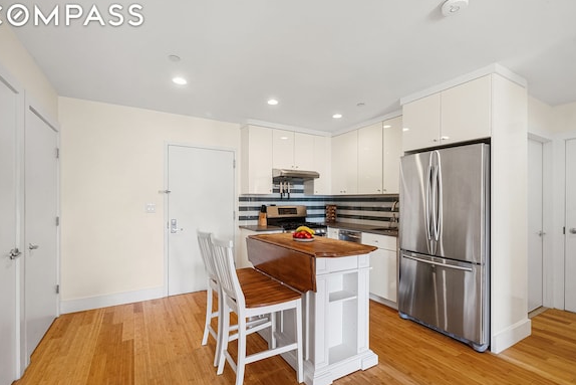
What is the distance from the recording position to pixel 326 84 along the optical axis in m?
2.83

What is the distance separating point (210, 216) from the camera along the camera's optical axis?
397 centimetres

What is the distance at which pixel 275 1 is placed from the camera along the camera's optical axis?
5.44ft

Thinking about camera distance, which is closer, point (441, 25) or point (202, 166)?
point (441, 25)

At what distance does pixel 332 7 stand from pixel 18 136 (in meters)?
2.39

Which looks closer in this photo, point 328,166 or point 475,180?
point 475,180

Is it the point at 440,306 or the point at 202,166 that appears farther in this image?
the point at 202,166

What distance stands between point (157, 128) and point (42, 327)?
8.11 feet

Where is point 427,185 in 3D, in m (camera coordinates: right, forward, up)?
(1.38, 2.72, 0.07)

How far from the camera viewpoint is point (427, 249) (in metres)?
2.70

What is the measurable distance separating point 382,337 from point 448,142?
6.47ft

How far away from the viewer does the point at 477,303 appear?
7.74ft

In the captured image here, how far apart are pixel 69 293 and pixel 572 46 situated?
17.3 ft

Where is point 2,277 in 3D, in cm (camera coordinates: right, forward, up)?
(-187, 174, -56)

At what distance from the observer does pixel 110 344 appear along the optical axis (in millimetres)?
2424

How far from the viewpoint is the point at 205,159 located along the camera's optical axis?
397cm

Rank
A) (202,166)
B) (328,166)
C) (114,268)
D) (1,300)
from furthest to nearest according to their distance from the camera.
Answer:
(328,166) > (202,166) > (114,268) > (1,300)

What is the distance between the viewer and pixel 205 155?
3.97 m

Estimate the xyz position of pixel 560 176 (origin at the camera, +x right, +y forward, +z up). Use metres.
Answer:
(3.32, 3.39, 0.19)

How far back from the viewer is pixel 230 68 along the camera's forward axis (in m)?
2.49

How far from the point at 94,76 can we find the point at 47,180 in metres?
1.13

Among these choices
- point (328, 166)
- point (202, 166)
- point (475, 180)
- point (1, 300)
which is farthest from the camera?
point (328, 166)

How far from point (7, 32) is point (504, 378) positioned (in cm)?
428
